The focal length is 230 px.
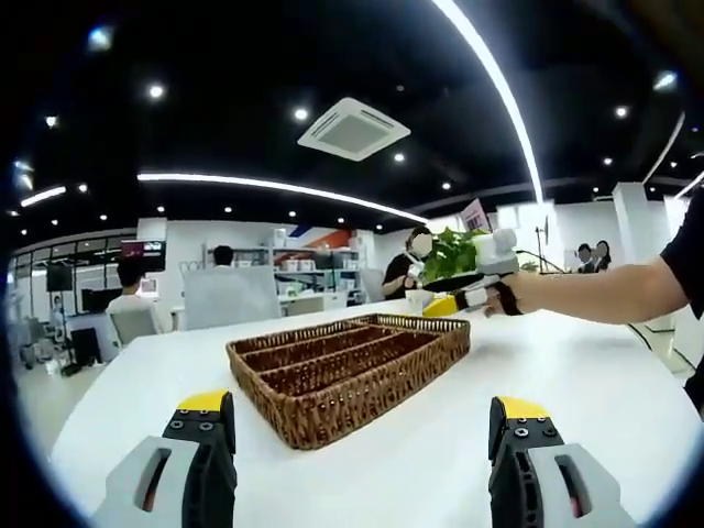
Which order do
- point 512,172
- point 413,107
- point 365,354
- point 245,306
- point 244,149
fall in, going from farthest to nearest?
point 512,172 > point 244,149 > point 413,107 > point 245,306 > point 365,354

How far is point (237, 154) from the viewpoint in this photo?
2.305 meters

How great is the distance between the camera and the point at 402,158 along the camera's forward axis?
2918 millimetres

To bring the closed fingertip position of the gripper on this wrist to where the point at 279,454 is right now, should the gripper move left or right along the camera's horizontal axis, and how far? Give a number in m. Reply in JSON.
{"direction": "left", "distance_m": 0.065}

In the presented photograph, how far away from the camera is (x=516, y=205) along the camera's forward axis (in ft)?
12.504

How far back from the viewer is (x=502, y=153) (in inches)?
98.02

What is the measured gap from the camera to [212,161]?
2285mm

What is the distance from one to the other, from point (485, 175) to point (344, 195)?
8.266 feet

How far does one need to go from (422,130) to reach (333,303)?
2.517 m

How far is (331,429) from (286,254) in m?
4.572

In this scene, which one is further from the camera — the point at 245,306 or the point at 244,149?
the point at 244,149

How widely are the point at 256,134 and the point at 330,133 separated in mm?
885

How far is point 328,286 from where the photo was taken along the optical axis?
4275 millimetres

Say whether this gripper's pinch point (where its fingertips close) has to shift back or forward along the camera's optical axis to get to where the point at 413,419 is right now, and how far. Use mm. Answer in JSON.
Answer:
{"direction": "forward", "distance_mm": 68}

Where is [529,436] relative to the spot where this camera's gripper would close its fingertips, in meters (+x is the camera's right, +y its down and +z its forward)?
(0.062, 0.004, -0.070)

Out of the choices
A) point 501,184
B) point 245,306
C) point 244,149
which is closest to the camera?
point 245,306

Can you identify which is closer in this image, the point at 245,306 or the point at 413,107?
the point at 245,306

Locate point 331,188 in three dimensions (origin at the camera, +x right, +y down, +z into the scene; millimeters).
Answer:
(-553, -1641, 3696)

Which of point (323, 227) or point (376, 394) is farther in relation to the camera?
point (323, 227)

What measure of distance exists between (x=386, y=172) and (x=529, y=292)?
3.466 m

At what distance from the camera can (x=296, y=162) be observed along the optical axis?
2767 mm

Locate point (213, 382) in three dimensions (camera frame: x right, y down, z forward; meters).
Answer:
(-0.230, 0.149, 0.278)

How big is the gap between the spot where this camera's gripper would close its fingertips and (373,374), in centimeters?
8.5

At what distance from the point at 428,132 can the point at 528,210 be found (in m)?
2.884

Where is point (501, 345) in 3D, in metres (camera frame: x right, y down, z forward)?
(0.256, 0.114, 0.369)

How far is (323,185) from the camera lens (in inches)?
140.19

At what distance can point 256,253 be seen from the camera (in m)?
4.194
